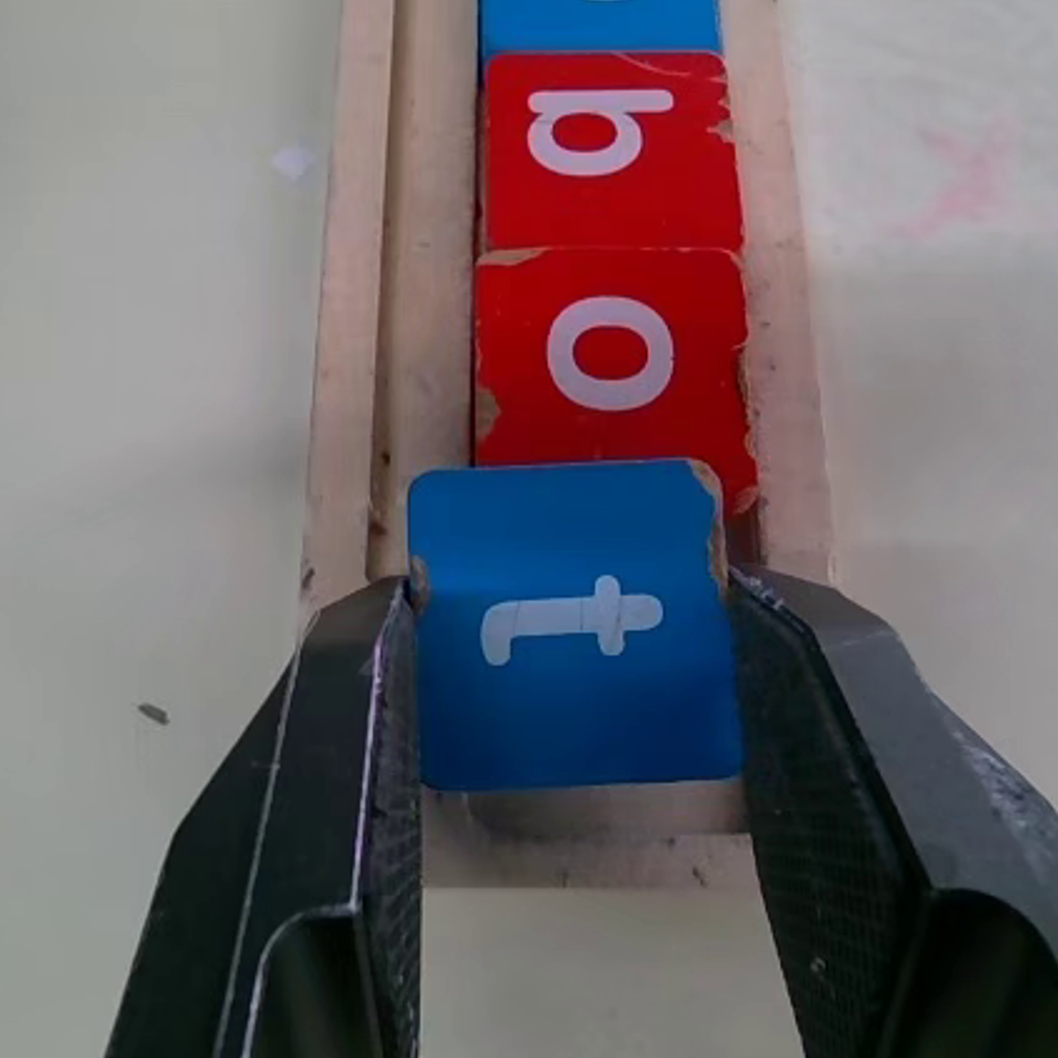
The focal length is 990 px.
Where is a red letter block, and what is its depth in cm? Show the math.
Pixel: (609, 346)
Edge pixels: (476, 381), (741, 381)
Span in the image = 741 − 476 = 265 px
True span ≈ 3.1 cm
Distance from the camera = focal length × true span / span in the image = 990 × 3.1 / 265 = 11.6 cm
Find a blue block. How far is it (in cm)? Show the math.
Pixel: (576, 661)
Edge pixels: (566, 467), (583, 784)
Span in the image = √((583 − 566)² + (784 − 467)²) = 317 px
True span ≈ 3.1 cm
Distance from the camera = focal length × true span / span in the image = 990 × 3.1 / 317 = 9.7 cm
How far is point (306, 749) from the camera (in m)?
0.068
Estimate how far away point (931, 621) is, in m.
0.111
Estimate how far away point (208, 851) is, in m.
0.062
